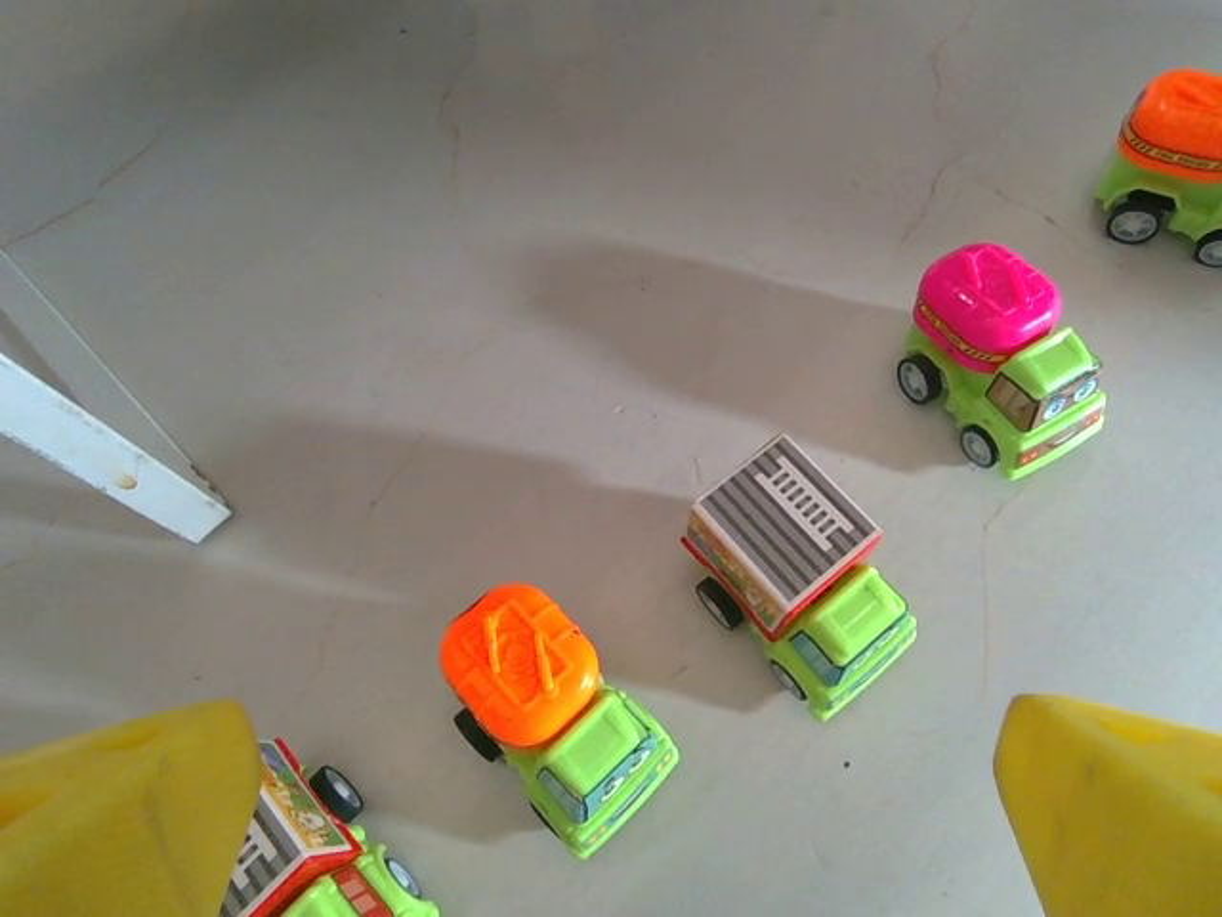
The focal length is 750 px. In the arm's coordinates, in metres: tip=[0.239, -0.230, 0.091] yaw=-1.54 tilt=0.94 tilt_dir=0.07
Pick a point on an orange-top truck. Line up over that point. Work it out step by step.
Orange-top truck: at (556, 713)
Where the gripper would land: (639, 777)
Offset right in the image ≈ -0.015 m
Offset up in the image ≈ 0.010 m
Image right, in the arm's axes = (cos(yaw), sin(yaw)) = (cos(-1.54), sin(-1.54)) = (0.031, -1.000)
Image up, in the arm's axes = (-sin(yaw), cos(yaw)) = (1.000, 0.031)
Move = offset right × image right + offset up × image up = -0.015 × (0.031, -1.000) + 0.010 × (1.000, 0.031) = (0.010, 0.015) m
Goal = tip + move = (0.239, -0.230) + (0.010, 0.015) = (0.249, -0.215) m
Length of the move = √(0.010² + 0.015²) = 0.018 m
Lined up before moving (within 0.02 m)? 0.018 < 0.02, so yes
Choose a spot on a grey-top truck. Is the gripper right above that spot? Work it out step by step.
Grey-top truck: at (793, 570)
Where the gripper would land: (639, 777)
Offset right in the image ≈ 0.030 m
Offset up in the image ≈ 0.035 m
Image right, in the arm's axes = (cos(yaw), sin(yaw)) = (cos(-1.54), sin(-1.54)) = (0.031, -1.000)
Image up, in the arm's axes = (-sin(yaw), cos(yaw)) = (1.000, 0.031)
Move = offset right × image right + offset up × image up = 0.030 × (0.031, -1.000) + 0.035 × (1.000, 0.031) = (0.036, -0.029) m
Goal = tip + move = (0.239, -0.230) + (0.036, -0.029) = (0.275, -0.259) m
Length of the move = √(0.036² + (-0.029)²) = 0.046 m
Lined up (within 0.02 m)? 0.046 ≥ 0.02, so no
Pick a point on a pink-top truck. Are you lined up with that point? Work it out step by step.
Pink-top truck: at (1003, 352)
Where the gripper would land: (639, 777)
Offset right in the image ≈ 0.085 m
Offset up in the image ≈ 0.087 m
Image right, in the arm's axes = (cos(yaw), sin(yaw)) = (cos(-1.54), sin(-1.54)) = (0.031, -1.000)
Image up, in the arm's axes = (-sin(yaw), cos(yaw)) = (1.000, 0.031)
Move = offset right × image right + offset up × image up = 0.085 × (0.031, -1.000) + 0.087 × (1.000, 0.031) = (0.090, -0.082) m
Goal = tip + move = (0.239, -0.230) + (0.090, -0.082) = (0.329, -0.312) m
Length of the move = √(0.090² + (-0.082)²) = 0.122 m
Lined up (within 0.02 m)? 0.122 ≥ 0.02, so no
